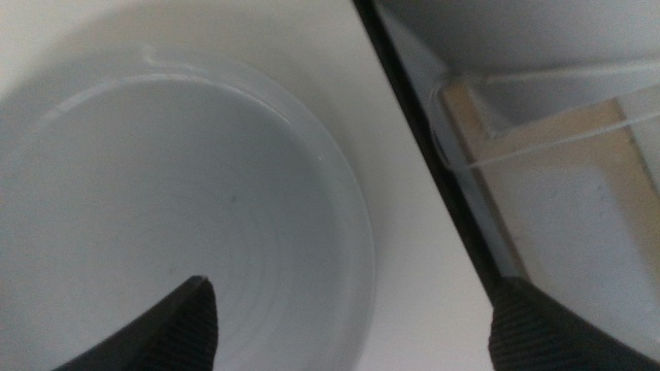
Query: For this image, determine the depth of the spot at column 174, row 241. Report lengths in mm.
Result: 205
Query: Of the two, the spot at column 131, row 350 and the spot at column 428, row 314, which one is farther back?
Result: spot at column 428, row 314
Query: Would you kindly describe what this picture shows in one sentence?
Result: A blurry close-up shows a pale, round dish on a white surface, with a black strip and a clear container-like object to the right and two dark gripper fingers at the bottom edge.
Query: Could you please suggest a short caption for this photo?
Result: Pale round dish beside a clear container
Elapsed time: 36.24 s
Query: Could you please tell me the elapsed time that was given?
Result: The elapsed time given is 36.24 s.
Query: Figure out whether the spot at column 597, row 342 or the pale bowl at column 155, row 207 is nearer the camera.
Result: spot at column 597, row 342
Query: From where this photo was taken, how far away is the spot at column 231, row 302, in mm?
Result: 208
